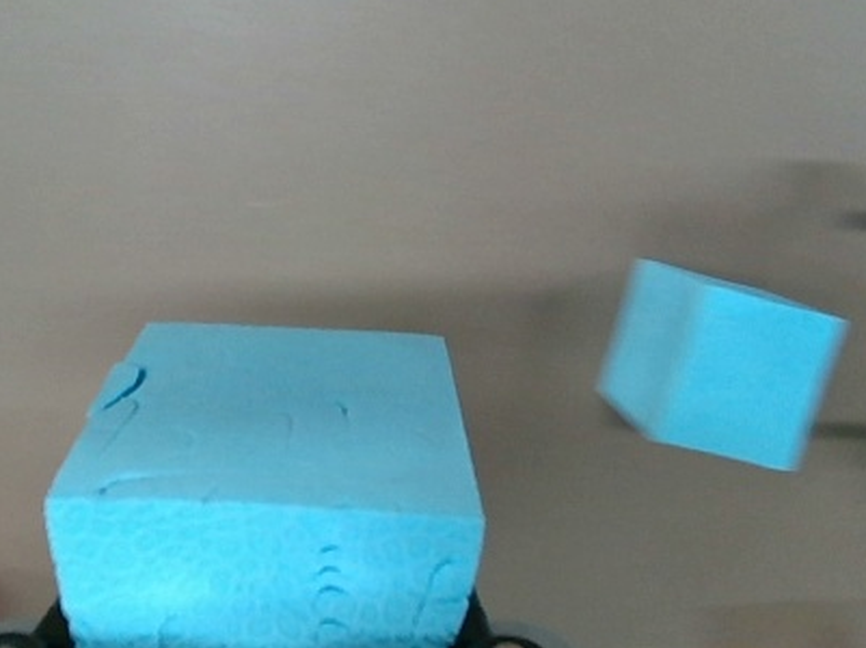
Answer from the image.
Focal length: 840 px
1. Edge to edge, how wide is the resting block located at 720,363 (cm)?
I'd say 8.4 cm.
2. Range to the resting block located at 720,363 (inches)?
11.8 in or so.
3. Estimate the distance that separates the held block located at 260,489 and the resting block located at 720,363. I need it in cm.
Best guess: 24.0 cm.
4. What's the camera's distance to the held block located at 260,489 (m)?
That's 0.113 m.
